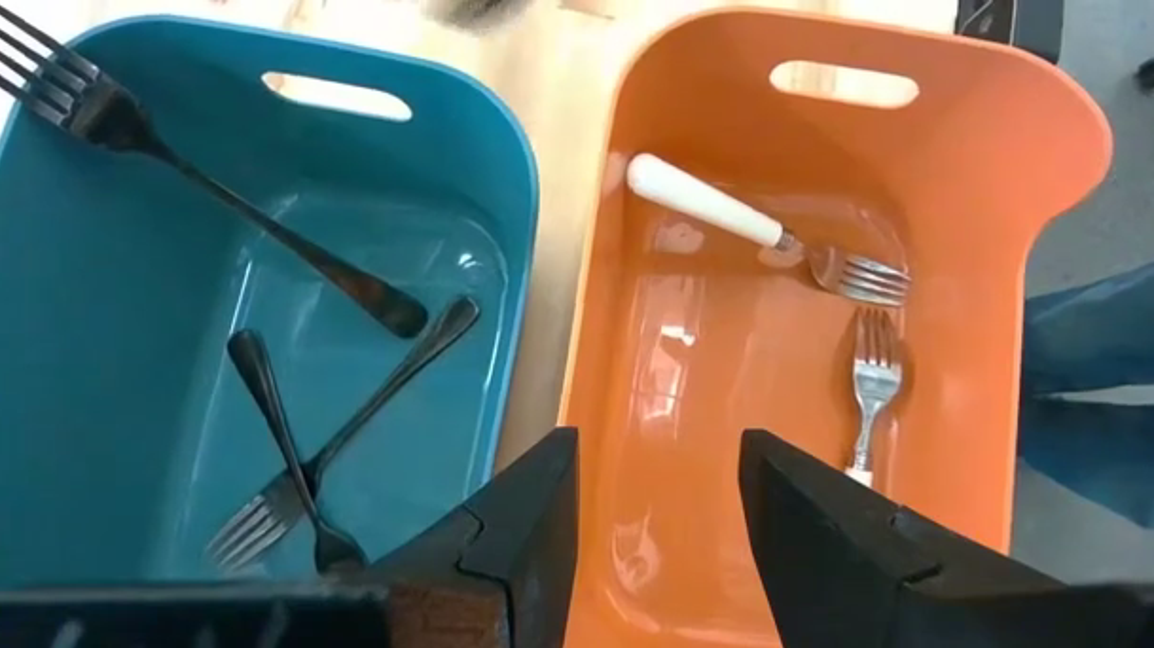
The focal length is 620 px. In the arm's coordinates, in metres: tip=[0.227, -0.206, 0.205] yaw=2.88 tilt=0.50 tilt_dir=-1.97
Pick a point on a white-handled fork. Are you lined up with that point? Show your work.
White-handled fork: at (724, 209)
Where the gripper would land: (597, 444)
Gap right in the picture ≈ 0.055 m
Gap up in the picture ≈ 0.106 m
Picture right, in the arm's axes = (cos(yaw), sin(yaw)) = (cos(2.88), sin(2.88)) = (-0.966, 0.259)
Picture up, in the arm's axes = (-sin(yaw), cos(yaw)) = (-0.259, -0.966)
Move = gap right · picture right + gap up · picture up = 0.055 · (-0.966, 0.259) + 0.106 · (-0.259, -0.966) = (-0.081, -0.088) m
Goal = tip + move = (0.227, -0.206) + (-0.081, -0.088) = (0.146, -0.294) m
Distance to move = √((-0.081)² + (-0.088)²) = 0.120 m
Lined up (within 0.02 m)? 0.120 ≥ 0.02, so no
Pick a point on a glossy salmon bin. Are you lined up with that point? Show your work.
Glossy salmon bin: at (980, 226)
Where the gripper would land: (597, 444)
Gap right in the picture ≈ 0.173 m
Gap up in the picture ≈ 0.099 m
Picture right, in the arm's axes = (cos(yaw), sin(yaw)) = (cos(2.88), sin(2.88)) = (-0.966, 0.259)
Picture up, in the arm's axes = (-sin(yaw), cos(yaw)) = (-0.259, -0.966)
Move = gap right · picture right + gap up · picture up = 0.173 · (-0.966, 0.259) + 0.099 · (-0.259, -0.966) = (-0.193, -0.051) m
Goal = tip + move = (0.227, -0.206) + (-0.193, -0.051) = (0.034, -0.257) m
Distance to move = √((-0.193)² + (-0.051)²) = 0.200 m
Lined up (within 0.02 m)? 0.200 ≥ 0.02, so no
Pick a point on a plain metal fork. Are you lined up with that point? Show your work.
Plain metal fork: at (866, 387)
Where the gripper would land: (597, 444)
Gap right in the picture ≈ 0.141 m
Gap up in the picture ≈ 0.030 m
Picture right, in the arm's axes = (cos(yaw), sin(yaw)) = (cos(2.88), sin(2.88)) = (-0.966, 0.259)
Picture up, in the arm's axes = (-sin(yaw), cos(yaw)) = (-0.259, -0.966)
Move = gap right · picture right + gap up · picture up = 0.141 · (-0.966, 0.259) + 0.030 · (-0.259, -0.966) = (-0.144, 0.008) m
Goal = tip + move = (0.227, -0.206) + (-0.144, 0.008) = (0.083, -0.198) m
Distance to move = √((-0.144)² + 0.008²) = 0.144 m
Lined up (within 0.02 m)? 0.144 ≥ 0.02, so no
